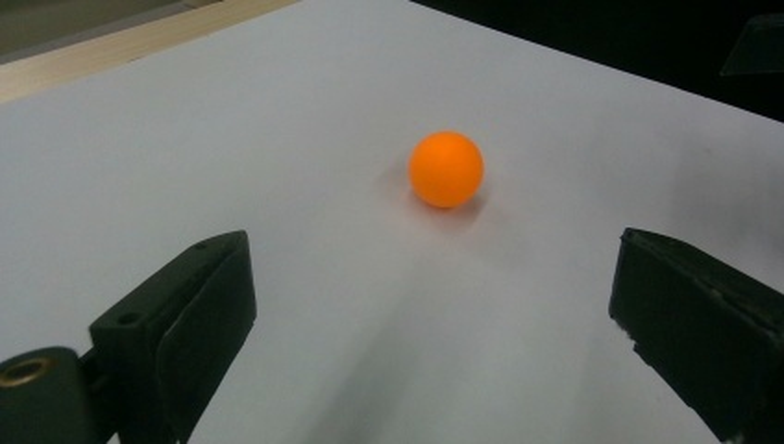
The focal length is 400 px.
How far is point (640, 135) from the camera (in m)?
0.29
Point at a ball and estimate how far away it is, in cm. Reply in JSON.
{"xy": [444, 167], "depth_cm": 19.9}
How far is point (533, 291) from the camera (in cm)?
19.1
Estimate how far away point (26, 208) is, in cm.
19.9
